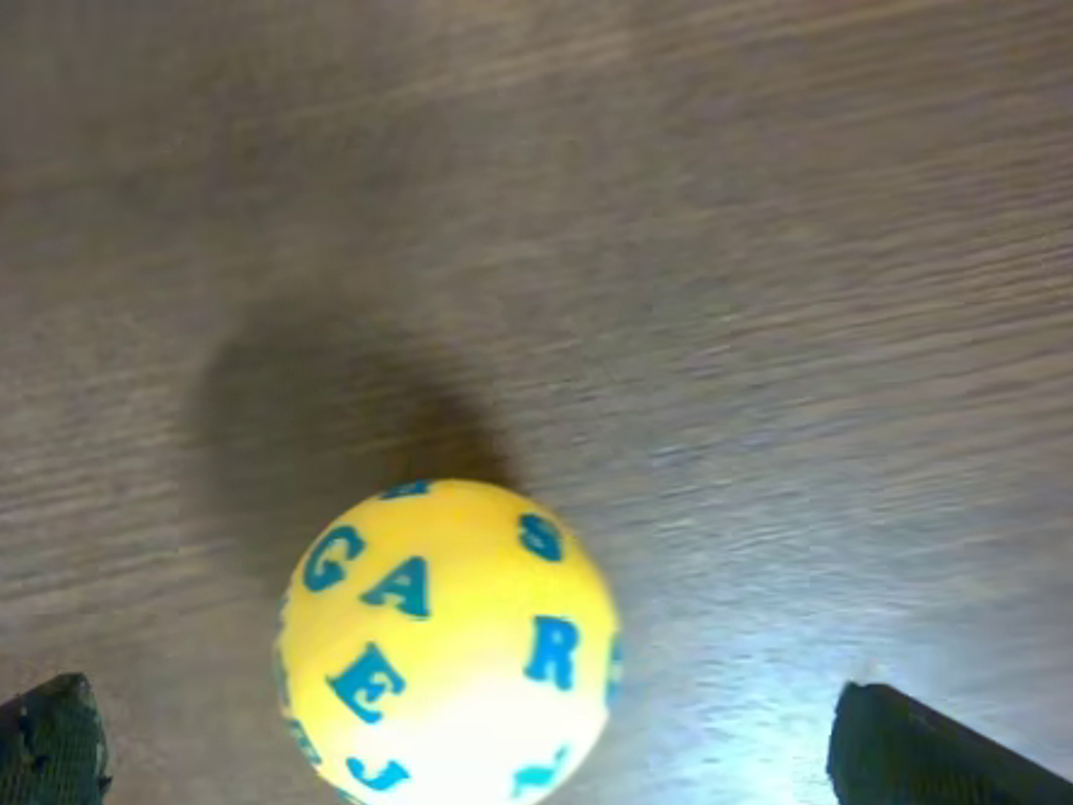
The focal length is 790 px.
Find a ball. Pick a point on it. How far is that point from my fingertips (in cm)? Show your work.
Where the fingertips would meet: pixel (474, 720), depth ≈ 9.5 cm
Ball: pixel (448, 653), depth ≈ 12.7 cm
Forward = object depth − fingertip depth = 12.7 − 9.5 = 3.2 cm
Right of the fingertips ≈ -0.4 cm
Down from the fingertips ≈ 0.1 cm
Straight-line distance = √(forward² + right² + down²) = √(3.2² + (-0.4)² + 0.1²) = 3.2 cm
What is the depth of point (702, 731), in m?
0.199
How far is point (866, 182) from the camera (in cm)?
18.3
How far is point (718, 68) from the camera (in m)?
0.178
